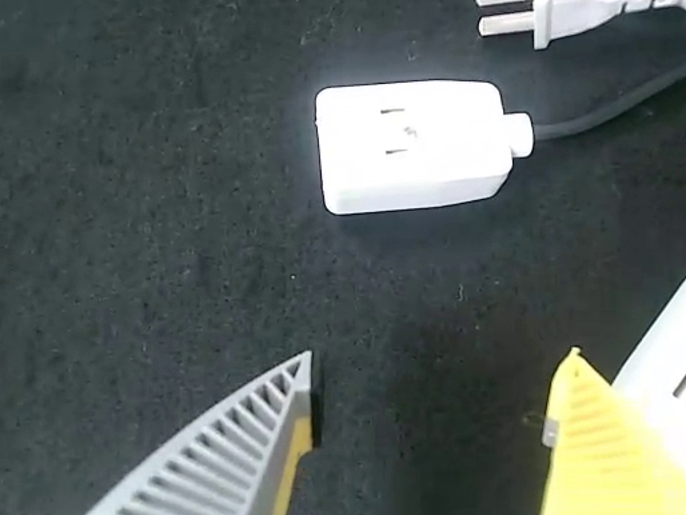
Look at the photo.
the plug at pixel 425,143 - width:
3.3 cm
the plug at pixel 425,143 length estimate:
5.6 cm
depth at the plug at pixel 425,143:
15.5 cm
